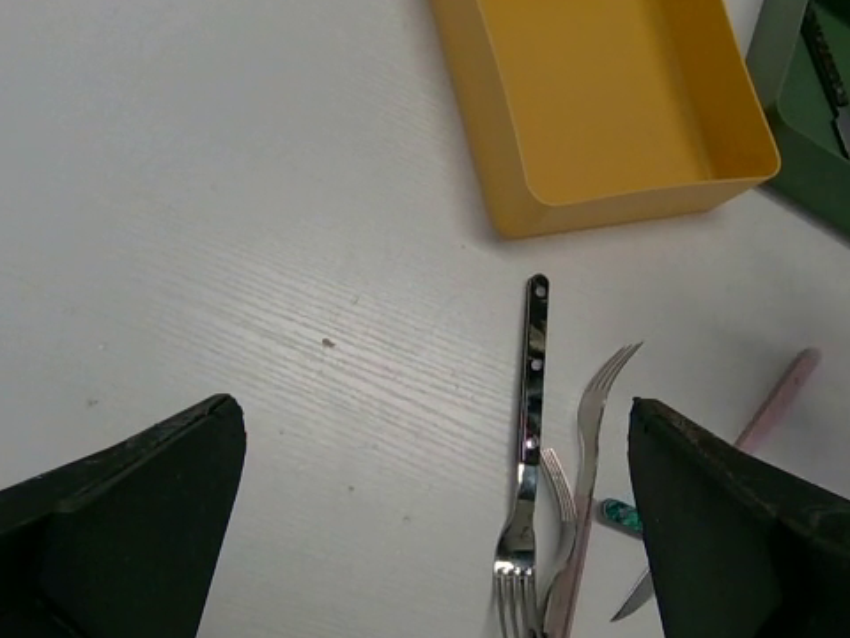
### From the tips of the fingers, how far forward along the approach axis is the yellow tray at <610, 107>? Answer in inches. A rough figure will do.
The yellow tray at <610, 107> is 13 in ahead.

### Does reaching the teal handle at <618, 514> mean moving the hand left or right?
I'm going with right.

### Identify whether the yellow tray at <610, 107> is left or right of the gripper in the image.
I'm going with right.

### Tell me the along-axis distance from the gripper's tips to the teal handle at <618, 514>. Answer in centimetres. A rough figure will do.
10 cm along the approach axis.

